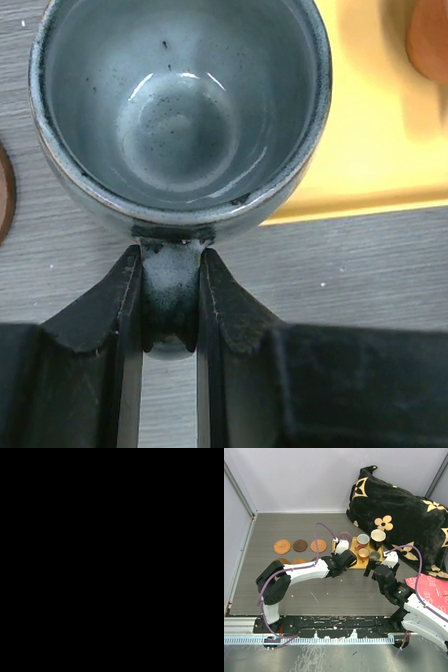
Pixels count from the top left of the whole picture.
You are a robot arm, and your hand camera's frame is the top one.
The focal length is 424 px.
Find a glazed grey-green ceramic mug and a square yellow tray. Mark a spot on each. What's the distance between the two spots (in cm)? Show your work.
Glazed grey-green ceramic mug: at (178, 88), depth ≈ 14.8 cm
Square yellow tray: at (366, 164), depth ≈ 20.4 cm
Gap in the image plane ≈ 9.4 cm
Depth gap = 20.4 − 14.8 = 5.6 cm
Distance = √(gap in the image plane² + depth gap²) = √(9.4² + 5.6²) = 10.9 cm
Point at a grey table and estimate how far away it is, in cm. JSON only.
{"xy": [366, 260], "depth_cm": 20.9}
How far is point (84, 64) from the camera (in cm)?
13.2
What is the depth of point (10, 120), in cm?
21.2
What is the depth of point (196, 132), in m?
0.15
